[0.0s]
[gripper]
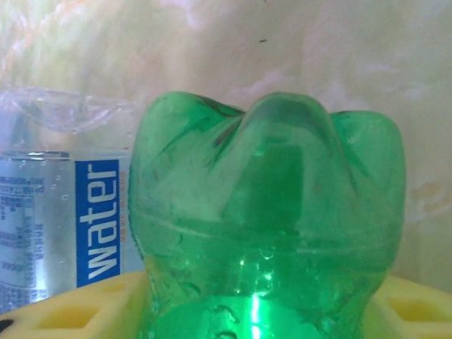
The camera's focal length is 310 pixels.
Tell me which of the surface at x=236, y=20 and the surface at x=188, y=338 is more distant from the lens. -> surface at x=236, y=20
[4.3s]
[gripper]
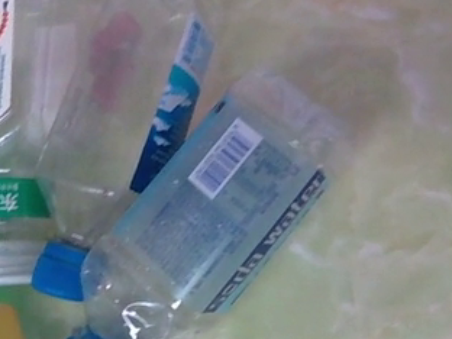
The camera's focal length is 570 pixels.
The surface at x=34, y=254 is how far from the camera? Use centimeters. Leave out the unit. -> 28.3
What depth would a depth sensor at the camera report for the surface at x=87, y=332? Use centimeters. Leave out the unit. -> 26.1
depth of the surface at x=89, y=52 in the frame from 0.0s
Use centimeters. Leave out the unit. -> 15.6
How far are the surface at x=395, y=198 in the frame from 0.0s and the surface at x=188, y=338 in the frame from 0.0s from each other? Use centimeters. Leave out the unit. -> 6.5
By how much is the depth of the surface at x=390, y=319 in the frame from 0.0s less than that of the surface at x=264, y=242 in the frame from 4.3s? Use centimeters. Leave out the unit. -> 18.2
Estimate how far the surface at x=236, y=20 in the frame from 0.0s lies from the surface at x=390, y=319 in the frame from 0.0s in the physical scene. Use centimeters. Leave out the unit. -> 10.3
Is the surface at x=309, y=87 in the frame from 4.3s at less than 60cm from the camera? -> yes
